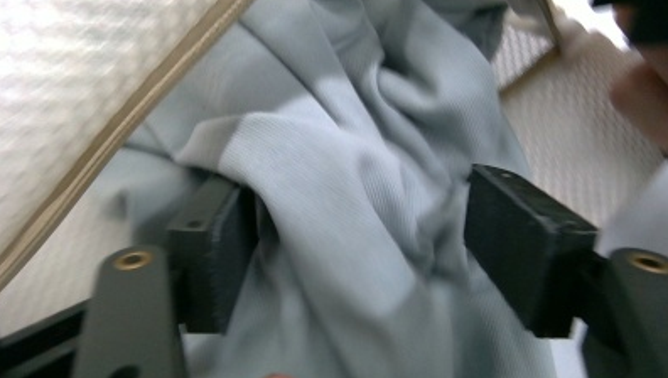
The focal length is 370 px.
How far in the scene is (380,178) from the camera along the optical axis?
93 millimetres

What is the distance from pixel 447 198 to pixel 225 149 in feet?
0.214

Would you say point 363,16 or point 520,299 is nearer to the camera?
point 520,299

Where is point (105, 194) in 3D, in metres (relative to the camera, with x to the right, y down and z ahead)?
(-0.072, 0.002, 0.113)

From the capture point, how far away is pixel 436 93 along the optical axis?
10.6 centimetres

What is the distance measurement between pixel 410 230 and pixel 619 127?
0.127 meters

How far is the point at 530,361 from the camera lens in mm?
89

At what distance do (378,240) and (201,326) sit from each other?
0.044m

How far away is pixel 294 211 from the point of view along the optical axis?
8.3 centimetres

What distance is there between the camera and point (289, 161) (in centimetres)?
8.5

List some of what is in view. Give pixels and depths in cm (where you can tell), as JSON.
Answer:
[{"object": "raised mesh", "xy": [59, 66]}, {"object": "garment", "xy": [348, 149], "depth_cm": 9.0}]

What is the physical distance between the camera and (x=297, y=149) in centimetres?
8.6

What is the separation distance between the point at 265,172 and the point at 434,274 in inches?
2.13

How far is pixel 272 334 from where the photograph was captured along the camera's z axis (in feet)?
0.308

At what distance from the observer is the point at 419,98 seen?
4.19 inches

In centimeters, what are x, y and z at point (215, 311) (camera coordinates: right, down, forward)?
(-2.3, 2.3, 6.9)

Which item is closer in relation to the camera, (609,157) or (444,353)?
(444,353)
